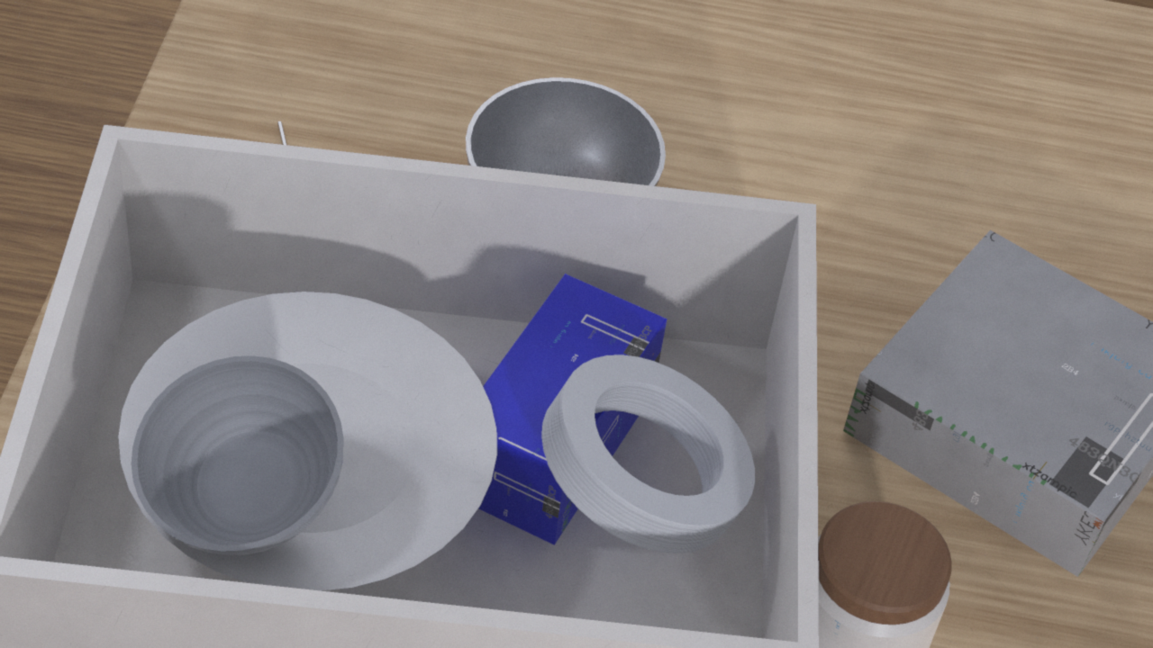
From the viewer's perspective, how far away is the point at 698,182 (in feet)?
4.467

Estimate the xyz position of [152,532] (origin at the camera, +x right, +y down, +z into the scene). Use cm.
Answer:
(-22.9, 11.3, 114.7)

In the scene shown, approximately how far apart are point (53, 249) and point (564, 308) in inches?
45.60

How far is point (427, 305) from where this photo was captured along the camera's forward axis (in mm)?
1262

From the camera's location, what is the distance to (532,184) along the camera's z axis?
118.0 centimetres

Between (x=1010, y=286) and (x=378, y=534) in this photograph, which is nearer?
(x=378, y=534)

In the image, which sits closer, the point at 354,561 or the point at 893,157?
the point at 354,561

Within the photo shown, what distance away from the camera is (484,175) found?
1.180m

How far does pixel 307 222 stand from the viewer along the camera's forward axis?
1.215m

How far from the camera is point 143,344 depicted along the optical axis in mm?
1231

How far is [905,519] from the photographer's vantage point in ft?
3.546

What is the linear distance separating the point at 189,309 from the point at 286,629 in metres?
0.306

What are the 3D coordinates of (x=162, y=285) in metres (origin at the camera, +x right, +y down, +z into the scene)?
(-0.246, -0.023, 1.261)

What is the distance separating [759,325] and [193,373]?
357 mm

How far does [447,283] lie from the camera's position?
1246mm

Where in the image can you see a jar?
(881, 578)

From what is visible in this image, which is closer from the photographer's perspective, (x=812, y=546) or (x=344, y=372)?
(x=812, y=546)

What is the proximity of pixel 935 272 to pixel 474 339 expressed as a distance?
0.298 m
